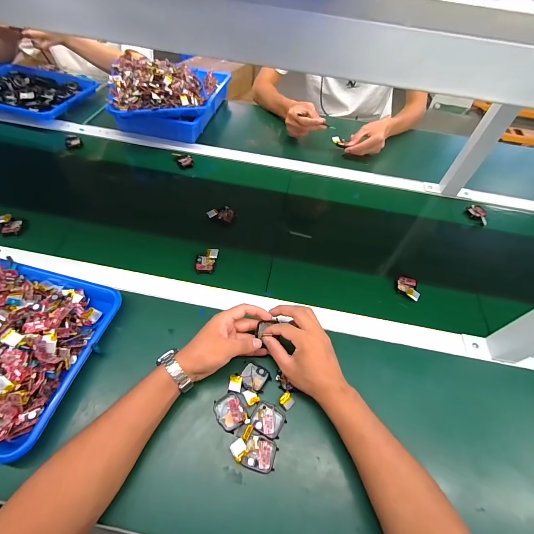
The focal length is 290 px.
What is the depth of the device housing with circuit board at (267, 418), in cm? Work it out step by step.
Endpoints: (252, 413), (281, 429)
Real span ≈ 4.7 cm
Apparent span = √((281 − 252)² + (429 − 413)²) = 33 px
Distance from the camera = focal length × real span / apparent span = 290 × 4.7 / 33 = 41.3 cm
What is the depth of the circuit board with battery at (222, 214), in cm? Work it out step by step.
Endpoints: (207, 211), (234, 219)
Real span ≈ 6.2 cm
Apparent span = √((234 − 207)² + (219 − 211)²) = 28 px
Distance from the camera = focal length × real span / apparent span = 290 × 6.2 / 28 = 64.2 cm
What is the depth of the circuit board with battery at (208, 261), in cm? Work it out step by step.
Endpoints: (209, 248), (209, 273)
Real span ≈ 4.8 cm
Apparent span = 273 − 248 = 25 px
Distance from the camera = focal length × real span / apparent span = 290 × 4.8 / 25 = 55.7 cm
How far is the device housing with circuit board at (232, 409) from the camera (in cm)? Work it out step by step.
Endpoints: (230, 392), (230, 432)
Real span ≈ 5.8 cm
Apparent span = 432 − 392 = 40 px
Distance from the camera = focal length × real span / apparent span = 290 × 5.8 / 40 = 42.0 cm
